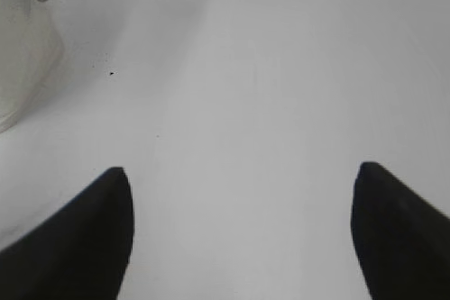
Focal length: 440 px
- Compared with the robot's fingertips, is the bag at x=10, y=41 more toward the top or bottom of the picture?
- The bag at x=10, y=41 is nearer the top of the picture than the robot's fingertips.
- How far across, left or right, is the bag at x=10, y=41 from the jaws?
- Around 18.0 centimeters to the left.
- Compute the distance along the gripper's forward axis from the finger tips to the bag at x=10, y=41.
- 24.6 centimeters along the approach axis.
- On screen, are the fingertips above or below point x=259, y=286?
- In the photo, the fingertips are above point x=259, y=286.
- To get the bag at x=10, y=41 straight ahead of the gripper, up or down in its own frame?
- The gripper should go down.
